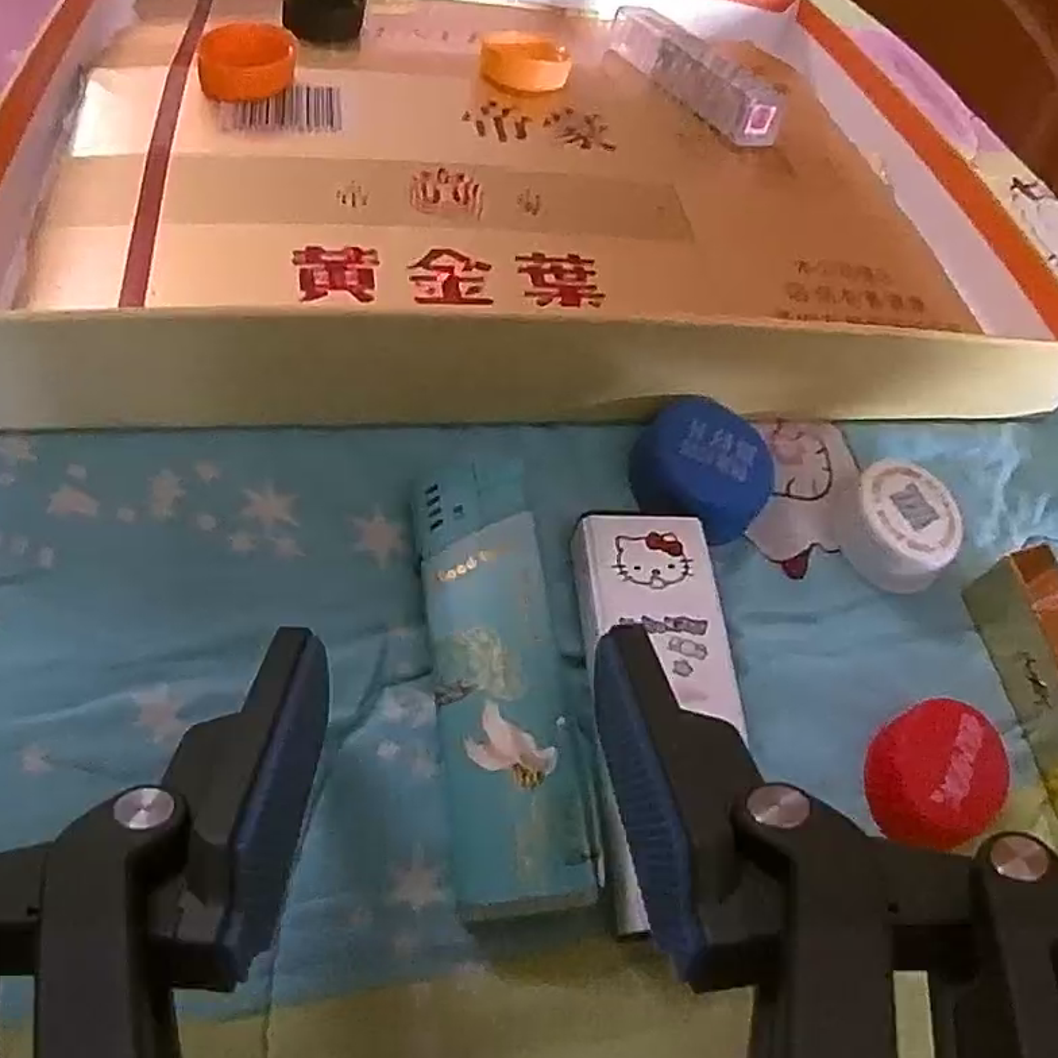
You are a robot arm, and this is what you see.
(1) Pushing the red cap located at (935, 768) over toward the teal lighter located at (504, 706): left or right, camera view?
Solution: left
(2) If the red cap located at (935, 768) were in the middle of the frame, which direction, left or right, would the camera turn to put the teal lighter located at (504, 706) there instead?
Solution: left
